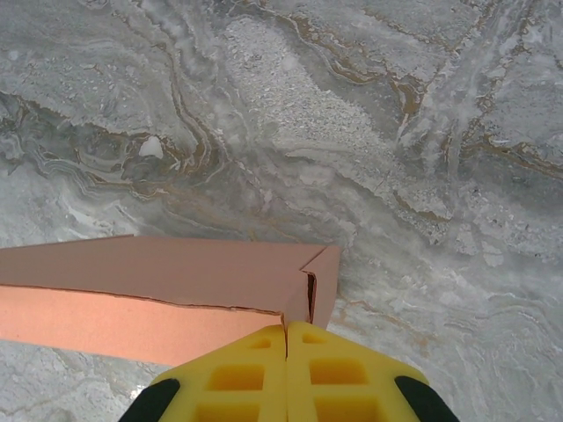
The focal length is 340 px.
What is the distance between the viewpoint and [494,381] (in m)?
0.204

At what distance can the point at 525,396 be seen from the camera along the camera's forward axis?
19.9 cm

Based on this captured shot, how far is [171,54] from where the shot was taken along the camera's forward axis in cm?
28.6

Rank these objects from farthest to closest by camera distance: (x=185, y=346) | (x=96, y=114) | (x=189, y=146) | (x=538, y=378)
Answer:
(x=96, y=114)
(x=189, y=146)
(x=538, y=378)
(x=185, y=346)

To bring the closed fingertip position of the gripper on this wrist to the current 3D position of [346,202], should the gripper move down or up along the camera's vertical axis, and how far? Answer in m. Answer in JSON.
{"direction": "up", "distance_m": 0.041}

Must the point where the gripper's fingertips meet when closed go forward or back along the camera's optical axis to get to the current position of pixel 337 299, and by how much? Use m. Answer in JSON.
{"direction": "forward", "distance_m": 0.135}

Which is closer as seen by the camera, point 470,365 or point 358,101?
point 470,365

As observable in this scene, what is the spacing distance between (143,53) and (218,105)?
8.9 cm

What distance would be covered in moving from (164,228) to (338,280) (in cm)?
13.4

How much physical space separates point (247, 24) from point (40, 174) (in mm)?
215

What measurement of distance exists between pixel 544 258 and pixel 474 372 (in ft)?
0.270

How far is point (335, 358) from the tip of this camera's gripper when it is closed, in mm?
25

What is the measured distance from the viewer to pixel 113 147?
28.0 centimetres

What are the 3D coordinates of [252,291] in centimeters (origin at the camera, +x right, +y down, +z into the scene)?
(-1.0, 2.7, 11.4)

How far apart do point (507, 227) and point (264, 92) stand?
0.633 ft

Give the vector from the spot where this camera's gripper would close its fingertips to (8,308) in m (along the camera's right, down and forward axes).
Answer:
(-0.102, 0.000, 0.032)

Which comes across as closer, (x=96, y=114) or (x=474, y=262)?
(x=474, y=262)

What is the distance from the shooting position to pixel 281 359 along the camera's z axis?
0.233ft

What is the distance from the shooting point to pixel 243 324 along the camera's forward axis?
9.9 centimetres

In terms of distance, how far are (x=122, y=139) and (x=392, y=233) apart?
0.733 feet

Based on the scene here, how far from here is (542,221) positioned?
0.214m

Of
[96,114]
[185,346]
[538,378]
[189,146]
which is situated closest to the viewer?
[185,346]

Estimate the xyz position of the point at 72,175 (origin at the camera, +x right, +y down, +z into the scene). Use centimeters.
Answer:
(-17.4, -3.0, 28.3)

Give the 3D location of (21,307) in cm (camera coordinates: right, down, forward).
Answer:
(-9.5, 3.5, 12.4)

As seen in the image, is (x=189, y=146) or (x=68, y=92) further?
(x=68, y=92)

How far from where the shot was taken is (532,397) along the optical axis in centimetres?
19.9

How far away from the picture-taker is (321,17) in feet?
0.876
